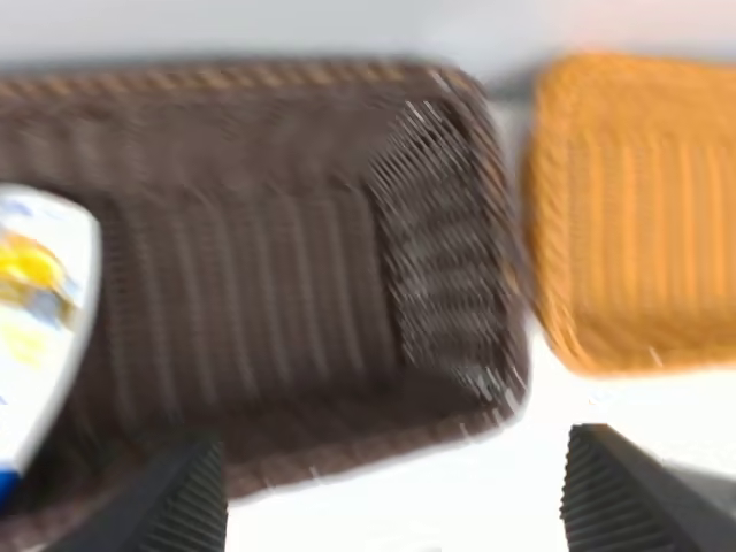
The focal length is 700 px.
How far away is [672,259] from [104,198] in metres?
0.377

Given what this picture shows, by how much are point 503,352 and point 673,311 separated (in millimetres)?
213

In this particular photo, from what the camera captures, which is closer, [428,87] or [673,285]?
[428,87]

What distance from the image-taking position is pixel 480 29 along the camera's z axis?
385mm

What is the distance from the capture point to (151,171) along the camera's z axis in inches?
14.54

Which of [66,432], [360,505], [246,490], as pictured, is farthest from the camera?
[360,505]

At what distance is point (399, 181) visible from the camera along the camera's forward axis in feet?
1.317

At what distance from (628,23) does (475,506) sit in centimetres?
30.6

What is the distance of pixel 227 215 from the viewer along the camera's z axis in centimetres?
40.0

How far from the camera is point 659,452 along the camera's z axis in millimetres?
495

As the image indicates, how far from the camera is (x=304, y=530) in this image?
0.413 meters

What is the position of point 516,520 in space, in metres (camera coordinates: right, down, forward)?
(0.097, 0.161, 0.456)

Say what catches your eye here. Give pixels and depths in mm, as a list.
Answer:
- white blue-capped bottle (35,312): 318 mm
- light tan basket (638,207): 491 mm
- dark brown basket (437,277): 388 mm

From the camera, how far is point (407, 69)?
1.114 ft

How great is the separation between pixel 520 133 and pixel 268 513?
286 millimetres

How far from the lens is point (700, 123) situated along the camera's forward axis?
48.3cm

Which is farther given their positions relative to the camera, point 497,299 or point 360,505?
point 360,505

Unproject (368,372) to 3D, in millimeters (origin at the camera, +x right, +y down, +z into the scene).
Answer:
(1, 60, 421)
